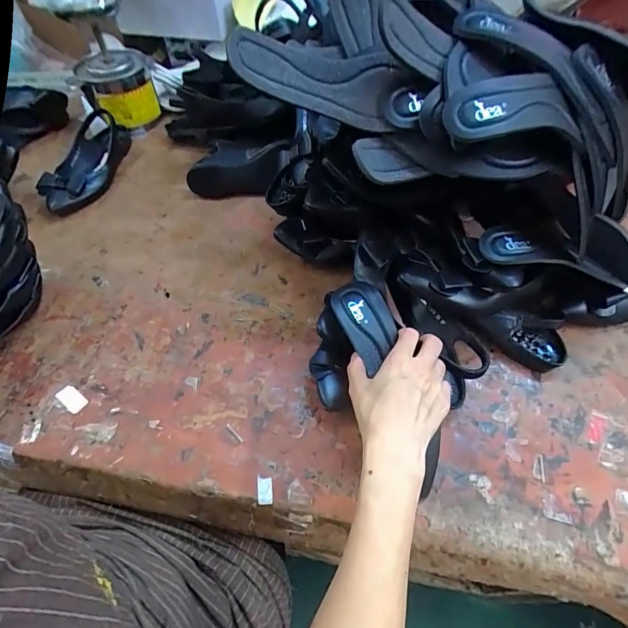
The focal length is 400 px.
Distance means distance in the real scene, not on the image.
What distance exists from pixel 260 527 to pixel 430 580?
63.6cm

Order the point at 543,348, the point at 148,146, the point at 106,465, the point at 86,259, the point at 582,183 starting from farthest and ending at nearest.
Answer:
the point at 148,146
the point at 86,259
the point at 543,348
the point at 106,465
the point at 582,183

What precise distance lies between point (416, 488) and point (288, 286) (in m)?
0.341

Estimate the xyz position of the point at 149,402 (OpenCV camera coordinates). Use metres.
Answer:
(-0.200, 0.108, 0.482)

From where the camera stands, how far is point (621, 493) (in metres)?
0.404

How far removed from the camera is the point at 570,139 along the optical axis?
0.378 meters

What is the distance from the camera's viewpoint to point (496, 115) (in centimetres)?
34.6

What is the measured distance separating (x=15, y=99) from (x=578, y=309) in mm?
1099

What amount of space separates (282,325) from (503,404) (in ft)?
0.959

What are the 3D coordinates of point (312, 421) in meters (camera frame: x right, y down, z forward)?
(-0.002, 0.125, 0.459)

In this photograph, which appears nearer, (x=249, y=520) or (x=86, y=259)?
(x=249, y=520)

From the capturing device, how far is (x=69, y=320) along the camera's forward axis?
0.558m

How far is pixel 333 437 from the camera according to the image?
44.9cm

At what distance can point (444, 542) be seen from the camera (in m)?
0.389

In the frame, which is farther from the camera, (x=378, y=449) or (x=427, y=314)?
(x=427, y=314)

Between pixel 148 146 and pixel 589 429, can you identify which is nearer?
pixel 589 429

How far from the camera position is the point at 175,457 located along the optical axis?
44.1cm

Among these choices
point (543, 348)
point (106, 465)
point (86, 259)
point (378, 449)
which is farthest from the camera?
point (86, 259)

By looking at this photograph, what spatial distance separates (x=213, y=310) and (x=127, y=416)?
0.576ft

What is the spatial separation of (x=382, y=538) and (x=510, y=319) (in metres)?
0.310

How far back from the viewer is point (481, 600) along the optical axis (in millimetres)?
915

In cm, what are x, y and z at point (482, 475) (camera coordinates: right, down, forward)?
(18.0, 17.2, 42.2)

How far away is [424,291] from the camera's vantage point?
44.6cm
